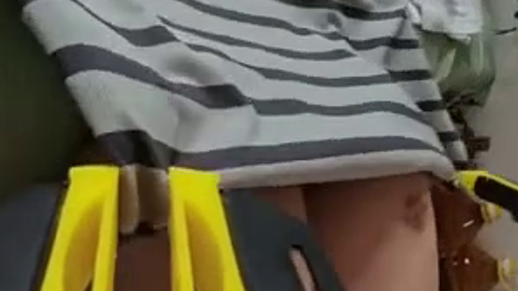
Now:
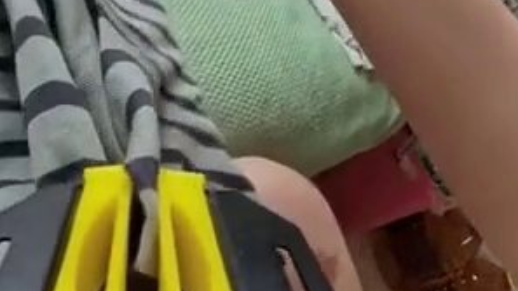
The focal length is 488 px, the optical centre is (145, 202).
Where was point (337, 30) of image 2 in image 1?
out of view
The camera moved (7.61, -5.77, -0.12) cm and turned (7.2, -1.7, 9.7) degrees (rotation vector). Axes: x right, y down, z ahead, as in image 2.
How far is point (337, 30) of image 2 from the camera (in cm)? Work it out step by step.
In image 1: out of view, so can't triangulate
Depth ≈ 71.9 cm
